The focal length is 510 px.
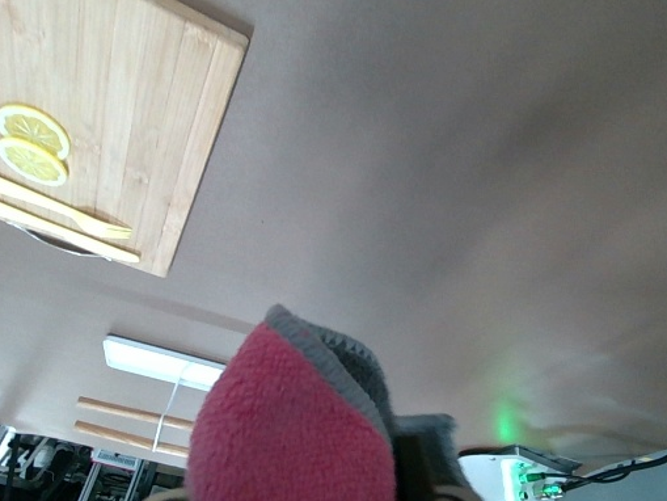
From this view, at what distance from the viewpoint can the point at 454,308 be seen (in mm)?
580

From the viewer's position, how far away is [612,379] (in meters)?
0.654

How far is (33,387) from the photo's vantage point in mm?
1021

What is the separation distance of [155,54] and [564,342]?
531 millimetres

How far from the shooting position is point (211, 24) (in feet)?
1.161

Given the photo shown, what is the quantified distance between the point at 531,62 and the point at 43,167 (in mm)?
421

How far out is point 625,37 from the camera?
1.044ft

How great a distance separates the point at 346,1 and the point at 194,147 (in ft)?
0.578

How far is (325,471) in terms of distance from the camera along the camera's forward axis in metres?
0.112

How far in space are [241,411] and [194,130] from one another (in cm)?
34.2

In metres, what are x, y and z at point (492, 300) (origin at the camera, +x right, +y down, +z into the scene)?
(0.176, 0.056, 0.555)

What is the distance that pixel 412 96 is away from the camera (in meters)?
0.378

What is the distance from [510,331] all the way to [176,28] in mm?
472

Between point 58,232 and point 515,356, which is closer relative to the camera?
point 58,232

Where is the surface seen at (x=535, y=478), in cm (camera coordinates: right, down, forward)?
(38.1, 43.0, 91.9)

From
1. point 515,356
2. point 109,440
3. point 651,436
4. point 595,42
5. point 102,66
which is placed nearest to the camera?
point 595,42

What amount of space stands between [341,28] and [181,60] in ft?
0.384

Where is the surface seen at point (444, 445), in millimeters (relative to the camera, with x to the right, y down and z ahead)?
(31, 55, 139)

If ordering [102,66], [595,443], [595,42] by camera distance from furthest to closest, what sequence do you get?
1. [595,443]
2. [102,66]
3. [595,42]

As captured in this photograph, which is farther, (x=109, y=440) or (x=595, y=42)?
(x=109, y=440)

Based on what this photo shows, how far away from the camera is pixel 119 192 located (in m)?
0.489

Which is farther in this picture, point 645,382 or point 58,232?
point 645,382

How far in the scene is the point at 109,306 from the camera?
70.2 cm
